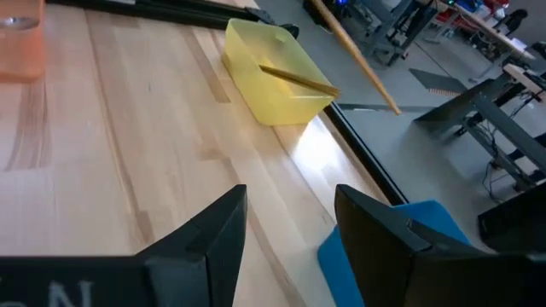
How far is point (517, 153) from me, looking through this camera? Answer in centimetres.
261.8 centimetres.

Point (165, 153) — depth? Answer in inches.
12.4 inches.

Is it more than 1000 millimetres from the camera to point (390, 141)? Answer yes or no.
Yes.

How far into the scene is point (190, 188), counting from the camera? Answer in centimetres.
30.1 centimetres.

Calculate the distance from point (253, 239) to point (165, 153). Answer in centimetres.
13.8 centimetres.

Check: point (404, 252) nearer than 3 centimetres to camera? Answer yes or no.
No.

